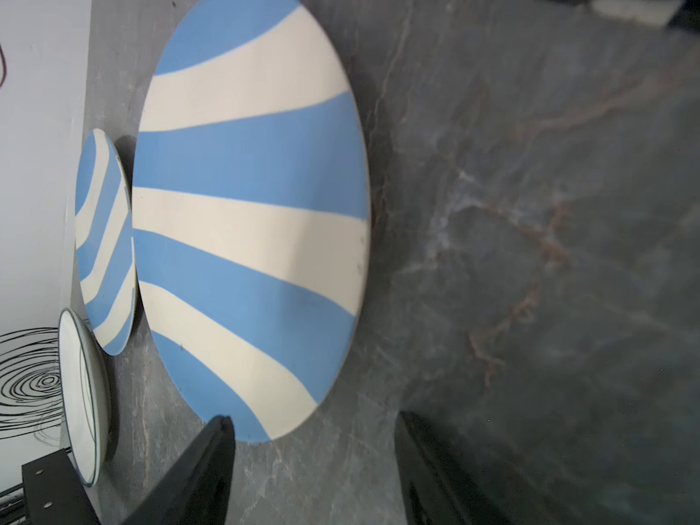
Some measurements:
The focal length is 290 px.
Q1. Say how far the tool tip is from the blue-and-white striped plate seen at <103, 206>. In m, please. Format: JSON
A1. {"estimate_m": 0.302}

